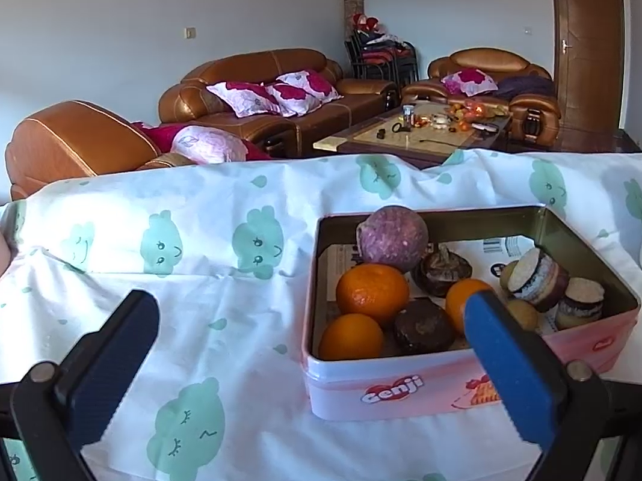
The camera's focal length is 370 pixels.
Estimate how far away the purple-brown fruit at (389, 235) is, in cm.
26.6
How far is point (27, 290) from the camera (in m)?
0.26
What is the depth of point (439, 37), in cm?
394.7
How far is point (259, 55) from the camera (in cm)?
306.0
